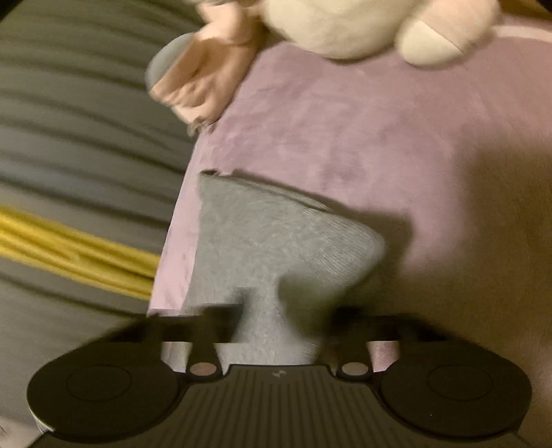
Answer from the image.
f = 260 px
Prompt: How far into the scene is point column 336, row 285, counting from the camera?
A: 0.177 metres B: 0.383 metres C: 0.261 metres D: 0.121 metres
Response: D: 0.121 metres

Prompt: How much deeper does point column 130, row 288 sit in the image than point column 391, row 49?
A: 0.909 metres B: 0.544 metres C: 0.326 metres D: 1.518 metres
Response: A: 0.909 metres

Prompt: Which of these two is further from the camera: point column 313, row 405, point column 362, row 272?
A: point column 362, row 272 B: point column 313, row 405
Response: A: point column 362, row 272

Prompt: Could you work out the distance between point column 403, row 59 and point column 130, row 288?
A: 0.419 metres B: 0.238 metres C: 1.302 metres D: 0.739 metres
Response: C: 1.302 metres

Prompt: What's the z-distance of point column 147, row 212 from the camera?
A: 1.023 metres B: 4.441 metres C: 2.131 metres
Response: A: 1.023 metres

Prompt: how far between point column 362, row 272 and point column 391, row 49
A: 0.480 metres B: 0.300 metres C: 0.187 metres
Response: C: 0.187 metres

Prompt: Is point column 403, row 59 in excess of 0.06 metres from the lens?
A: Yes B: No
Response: A: Yes

